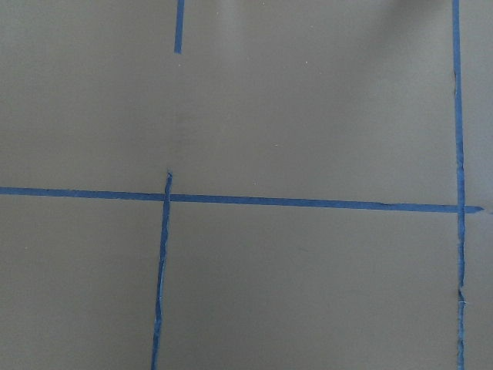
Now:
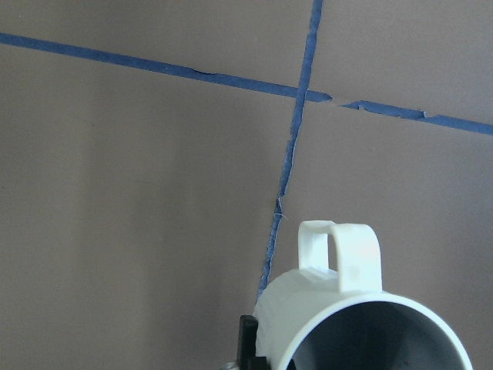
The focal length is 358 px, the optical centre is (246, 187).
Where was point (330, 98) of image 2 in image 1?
[483, 209]
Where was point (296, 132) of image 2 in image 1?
[463, 237]
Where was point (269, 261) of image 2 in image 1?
[461, 341]
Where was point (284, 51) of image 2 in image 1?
[442, 181]
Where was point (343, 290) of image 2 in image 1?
out of view
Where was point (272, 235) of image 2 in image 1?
[460, 319]
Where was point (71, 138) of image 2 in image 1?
[299, 265]
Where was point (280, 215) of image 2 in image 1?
[464, 302]
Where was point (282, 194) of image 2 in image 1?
[461, 285]
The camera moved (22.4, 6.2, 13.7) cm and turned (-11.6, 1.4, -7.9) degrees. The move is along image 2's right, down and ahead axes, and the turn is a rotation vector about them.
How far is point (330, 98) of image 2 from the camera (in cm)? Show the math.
In image 1: (483, 209)
Lens distortion: small
Without the rotation = (483, 209) rotated by (11.6, -1.4, 7.9) degrees = (470, 168)
Disparity in x = 470 - 330 = 140 px
Pixels from centre = 470 - 246 = 224 px
Depth = (focal length × move right - pixels from centre × move ahead) / disparity = (358 × 22.4 - 224 × 13.7) / 140 = (8019.2 - 3068.8) / 140 = 4950.4 / 140 = 35.4 cm
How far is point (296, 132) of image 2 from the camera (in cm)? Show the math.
In image 1: (463, 237)
Lens distortion: small
Without the rotation = (463, 237) rotated by (11.6, -1.4, 7.9) degrees = (444, 192)
Disparity in x = 444 - 296 = 148 px
Pixels from centre = 444 - 246 = 198 px
Depth = (focal length × move right - pixels from centre × move ahead) / disparity = (358 × 22.4 - 198 × 13.7) / 148 = (8019.2 - 2712.6) / 148 = 5306.6 / 148 = 35.9 cm
